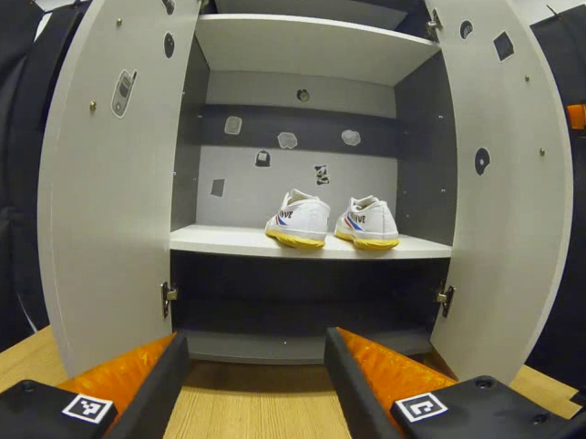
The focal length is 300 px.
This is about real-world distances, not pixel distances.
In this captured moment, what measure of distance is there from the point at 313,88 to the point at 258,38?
0.23 meters

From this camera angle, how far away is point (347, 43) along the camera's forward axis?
1.647ft

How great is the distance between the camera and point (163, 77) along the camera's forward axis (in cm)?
31.2

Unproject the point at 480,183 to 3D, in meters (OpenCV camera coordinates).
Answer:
(0.296, -0.058, 0.384)

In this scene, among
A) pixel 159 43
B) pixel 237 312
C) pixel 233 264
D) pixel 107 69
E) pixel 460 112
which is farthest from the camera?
pixel 233 264

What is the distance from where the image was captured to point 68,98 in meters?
0.14

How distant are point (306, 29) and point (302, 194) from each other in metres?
0.38

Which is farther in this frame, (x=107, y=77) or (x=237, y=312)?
(x=237, y=312)

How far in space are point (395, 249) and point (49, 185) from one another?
0.46 m

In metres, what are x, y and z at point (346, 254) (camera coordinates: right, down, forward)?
(0.083, 0.061, 0.440)

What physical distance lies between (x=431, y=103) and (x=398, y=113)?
0.18 metres

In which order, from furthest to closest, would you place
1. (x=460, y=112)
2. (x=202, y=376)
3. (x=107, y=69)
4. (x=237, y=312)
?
(x=237, y=312) > (x=202, y=376) > (x=460, y=112) > (x=107, y=69)

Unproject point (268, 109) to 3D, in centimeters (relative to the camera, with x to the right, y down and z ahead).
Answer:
(-5.6, -31.3, 68.4)

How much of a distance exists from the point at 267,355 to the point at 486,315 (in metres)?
0.35

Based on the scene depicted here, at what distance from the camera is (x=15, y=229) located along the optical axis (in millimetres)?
647

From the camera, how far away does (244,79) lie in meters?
0.67

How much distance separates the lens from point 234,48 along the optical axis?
54.3 centimetres

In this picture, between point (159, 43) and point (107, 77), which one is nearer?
point (107, 77)

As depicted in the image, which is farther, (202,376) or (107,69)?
(202,376)

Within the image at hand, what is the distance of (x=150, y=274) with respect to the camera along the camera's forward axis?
1.132ft

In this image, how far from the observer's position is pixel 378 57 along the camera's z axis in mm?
551

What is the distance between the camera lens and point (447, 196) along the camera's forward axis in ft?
1.63

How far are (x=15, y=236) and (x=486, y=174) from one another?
1.26m
